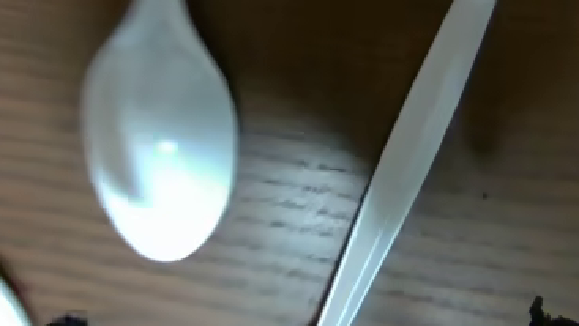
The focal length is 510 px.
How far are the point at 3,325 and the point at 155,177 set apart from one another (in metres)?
0.070

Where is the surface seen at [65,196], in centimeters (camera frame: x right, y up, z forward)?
(-5.8, -0.9, 13.5)

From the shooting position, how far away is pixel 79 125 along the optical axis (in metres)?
0.127

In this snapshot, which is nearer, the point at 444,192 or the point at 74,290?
the point at 444,192

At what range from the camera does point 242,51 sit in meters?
0.115

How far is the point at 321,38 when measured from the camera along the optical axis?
0.368ft

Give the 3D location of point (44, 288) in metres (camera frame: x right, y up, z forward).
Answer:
(-0.069, -0.036, 0.147)

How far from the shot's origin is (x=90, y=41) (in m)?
0.119

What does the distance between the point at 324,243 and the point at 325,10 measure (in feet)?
0.188

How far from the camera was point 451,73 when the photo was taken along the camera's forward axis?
11.2 centimetres

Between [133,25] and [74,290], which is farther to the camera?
[74,290]

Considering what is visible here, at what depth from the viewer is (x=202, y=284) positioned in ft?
0.459

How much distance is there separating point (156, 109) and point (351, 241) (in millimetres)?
57

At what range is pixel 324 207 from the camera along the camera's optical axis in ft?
0.416

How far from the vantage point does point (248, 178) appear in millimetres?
127

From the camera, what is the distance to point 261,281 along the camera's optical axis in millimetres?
137

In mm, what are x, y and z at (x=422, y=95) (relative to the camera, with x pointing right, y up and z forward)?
(30, 15, 114)

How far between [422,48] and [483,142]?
2.6cm

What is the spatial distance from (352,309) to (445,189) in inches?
1.64
